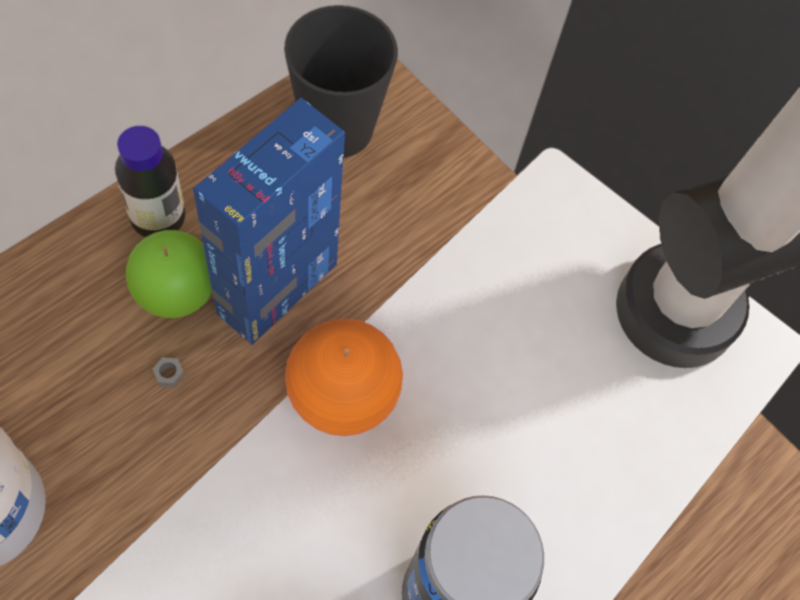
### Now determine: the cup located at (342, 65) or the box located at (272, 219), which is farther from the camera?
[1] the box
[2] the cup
[2]

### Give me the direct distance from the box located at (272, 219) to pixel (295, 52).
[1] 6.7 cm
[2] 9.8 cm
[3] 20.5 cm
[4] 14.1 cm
[3]

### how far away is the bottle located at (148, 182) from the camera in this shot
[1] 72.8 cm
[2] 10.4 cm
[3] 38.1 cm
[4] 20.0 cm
[1]

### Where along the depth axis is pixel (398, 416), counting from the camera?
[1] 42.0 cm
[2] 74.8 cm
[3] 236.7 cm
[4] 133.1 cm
[2]

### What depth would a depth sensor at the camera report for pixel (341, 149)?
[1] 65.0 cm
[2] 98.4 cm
[1]

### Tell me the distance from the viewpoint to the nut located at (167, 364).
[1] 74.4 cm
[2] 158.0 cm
[1]

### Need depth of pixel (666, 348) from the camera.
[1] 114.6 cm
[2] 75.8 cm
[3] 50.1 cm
[2]

